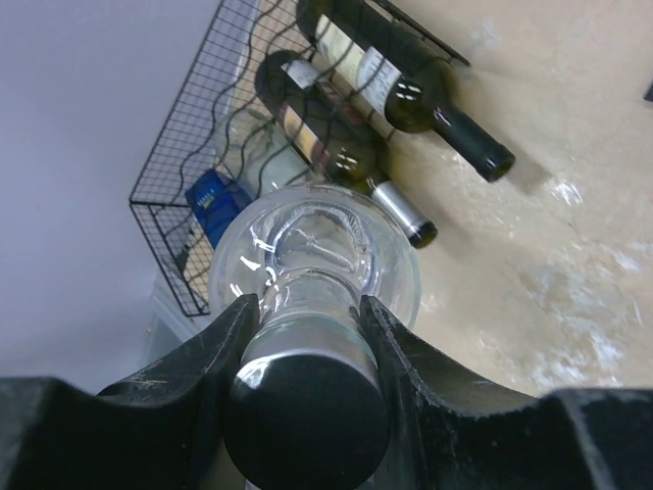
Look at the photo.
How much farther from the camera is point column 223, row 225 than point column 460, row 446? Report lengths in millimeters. 510
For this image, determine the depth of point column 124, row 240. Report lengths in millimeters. 720
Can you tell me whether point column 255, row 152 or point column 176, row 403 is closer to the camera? point column 176, row 403
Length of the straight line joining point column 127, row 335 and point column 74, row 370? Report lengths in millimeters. 101
